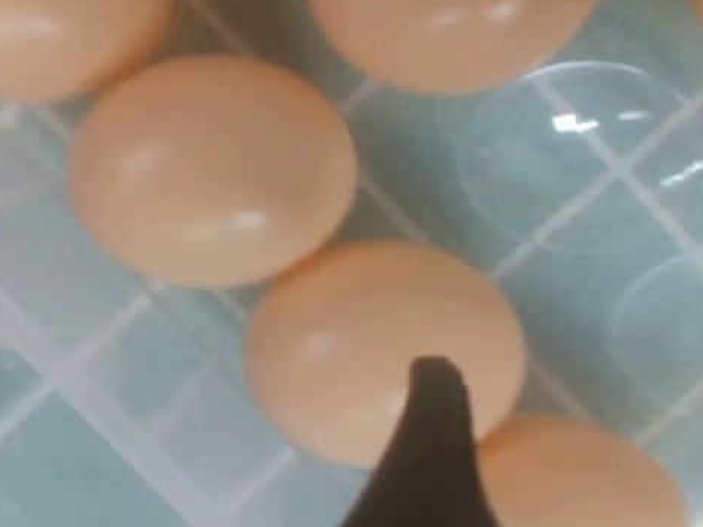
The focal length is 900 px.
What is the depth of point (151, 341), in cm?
19.9
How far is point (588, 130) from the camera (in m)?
0.184
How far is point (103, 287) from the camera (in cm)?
19.7
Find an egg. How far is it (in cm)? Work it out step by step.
Location: (214, 170)
Edge pixels: (70, 170), (355, 170)
Apparent size = 355 − 70 = 285 px
Actual size ≈ 5.0 cm
Depth = focal length × actual size ÷ apparent size = 900 × 5.0 ÷ 285 = 15.8 cm
